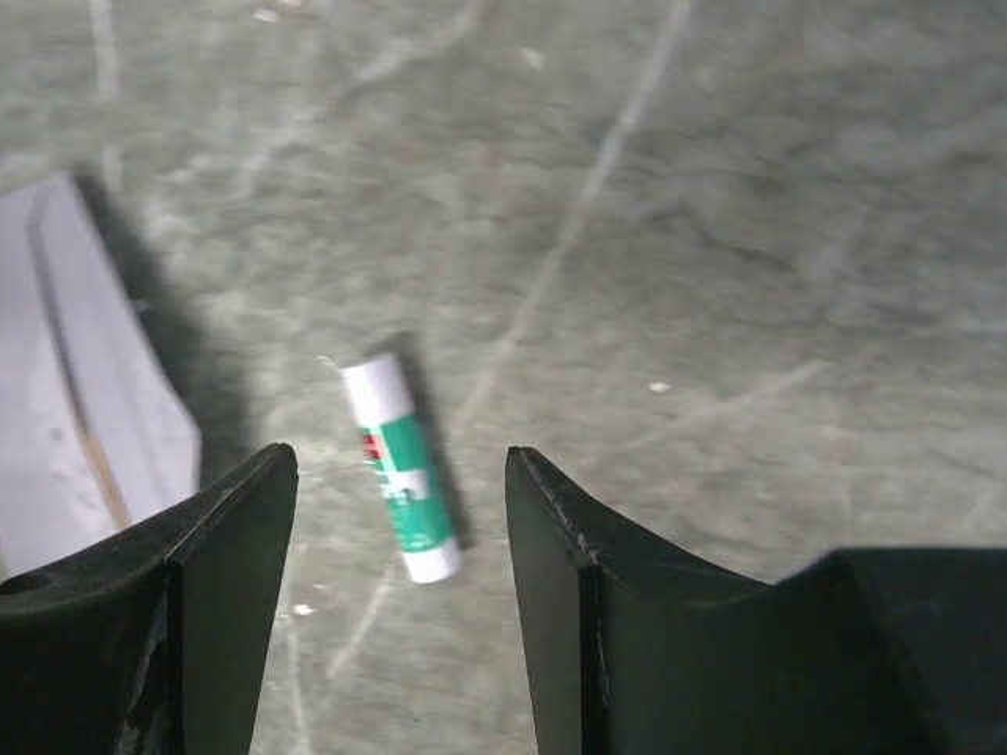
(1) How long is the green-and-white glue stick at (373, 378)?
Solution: Approximately 8.1 cm.
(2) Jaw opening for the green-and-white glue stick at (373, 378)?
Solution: I'd say 1.9 cm.
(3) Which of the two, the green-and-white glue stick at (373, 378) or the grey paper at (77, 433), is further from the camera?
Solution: the grey paper
